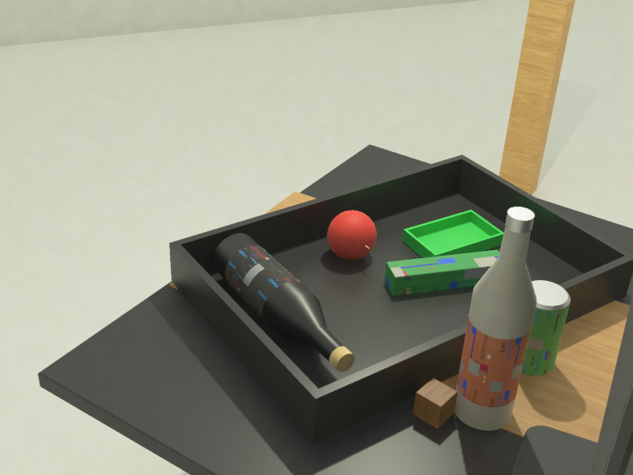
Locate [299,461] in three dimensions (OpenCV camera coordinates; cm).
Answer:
(-2.1, 27.2, 103.8)

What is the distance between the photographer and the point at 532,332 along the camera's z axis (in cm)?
114.3

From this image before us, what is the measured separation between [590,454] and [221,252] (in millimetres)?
596

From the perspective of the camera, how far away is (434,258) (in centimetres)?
135.6

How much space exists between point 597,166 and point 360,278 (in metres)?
2.050

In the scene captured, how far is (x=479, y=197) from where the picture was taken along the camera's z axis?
156.7cm

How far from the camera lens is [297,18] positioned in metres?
4.439

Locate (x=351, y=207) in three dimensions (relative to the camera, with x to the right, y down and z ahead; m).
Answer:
(0.061, -0.053, 1.471)

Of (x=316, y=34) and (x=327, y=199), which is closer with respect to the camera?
(x=327, y=199)

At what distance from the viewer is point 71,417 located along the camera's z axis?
77.19 inches

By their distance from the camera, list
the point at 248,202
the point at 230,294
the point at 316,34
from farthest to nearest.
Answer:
the point at 316,34 → the point at 248,202 → the point at 230,294

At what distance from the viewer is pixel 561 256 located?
1.434m

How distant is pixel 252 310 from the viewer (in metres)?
1.282

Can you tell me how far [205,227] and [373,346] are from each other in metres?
1.527

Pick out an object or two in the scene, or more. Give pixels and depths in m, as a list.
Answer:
- box (437,272): 1.325 m

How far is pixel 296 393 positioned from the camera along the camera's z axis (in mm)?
1066

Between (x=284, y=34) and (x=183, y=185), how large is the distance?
159.3 centimetres

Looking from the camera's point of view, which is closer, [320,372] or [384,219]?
[320,372]
